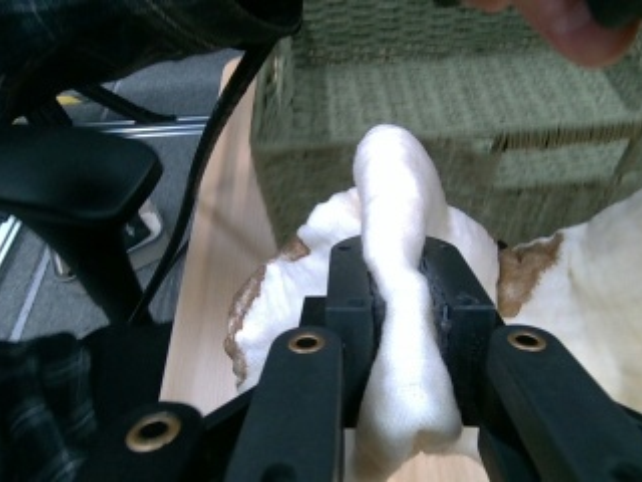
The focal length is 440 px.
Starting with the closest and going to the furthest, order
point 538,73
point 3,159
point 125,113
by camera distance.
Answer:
point 3,159
point 538,73
point 125,113

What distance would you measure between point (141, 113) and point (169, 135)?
108 millimetres

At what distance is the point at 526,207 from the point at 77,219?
348 mm

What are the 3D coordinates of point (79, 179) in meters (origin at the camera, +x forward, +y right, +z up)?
(0.382, -0.202, 0.052)

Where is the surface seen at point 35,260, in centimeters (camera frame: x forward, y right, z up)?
(118.7, -73.9, -5.0)

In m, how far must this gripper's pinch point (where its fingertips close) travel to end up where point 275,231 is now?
0.202

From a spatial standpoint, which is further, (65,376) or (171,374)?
(65,376)

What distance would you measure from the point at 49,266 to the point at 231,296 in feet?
3.455

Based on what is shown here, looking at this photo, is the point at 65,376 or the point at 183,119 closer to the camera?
the point at 65,376

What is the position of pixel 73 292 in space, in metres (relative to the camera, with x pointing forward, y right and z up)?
(1.117, -0.606, -0.126)

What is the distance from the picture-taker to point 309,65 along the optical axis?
19.00 inches

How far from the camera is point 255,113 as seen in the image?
0.269 m

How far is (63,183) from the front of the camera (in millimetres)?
380

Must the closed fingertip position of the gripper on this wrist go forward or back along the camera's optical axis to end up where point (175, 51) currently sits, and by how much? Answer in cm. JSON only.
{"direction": "forward", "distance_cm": 8.2}

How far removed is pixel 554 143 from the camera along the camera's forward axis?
25.2 centimetres

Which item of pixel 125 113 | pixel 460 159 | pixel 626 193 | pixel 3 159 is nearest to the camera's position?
pixel 460 159

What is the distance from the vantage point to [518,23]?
45.0 centimetres

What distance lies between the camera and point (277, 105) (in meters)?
0.330

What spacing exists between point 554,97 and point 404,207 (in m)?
0.411

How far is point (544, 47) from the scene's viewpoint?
46.6 cm

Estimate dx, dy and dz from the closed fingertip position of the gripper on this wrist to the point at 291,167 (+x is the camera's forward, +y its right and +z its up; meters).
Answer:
(0.151, -0.034, 0.050)

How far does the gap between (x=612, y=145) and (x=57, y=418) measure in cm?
42.9

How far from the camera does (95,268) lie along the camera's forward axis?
45.6 centimetres

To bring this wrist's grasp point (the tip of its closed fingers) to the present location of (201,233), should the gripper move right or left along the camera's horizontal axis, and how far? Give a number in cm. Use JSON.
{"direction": "left", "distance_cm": 11.4}

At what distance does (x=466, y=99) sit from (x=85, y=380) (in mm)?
425

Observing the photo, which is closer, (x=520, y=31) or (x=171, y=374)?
(x=171, y=374)

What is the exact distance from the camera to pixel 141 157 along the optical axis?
39.5 centimetres
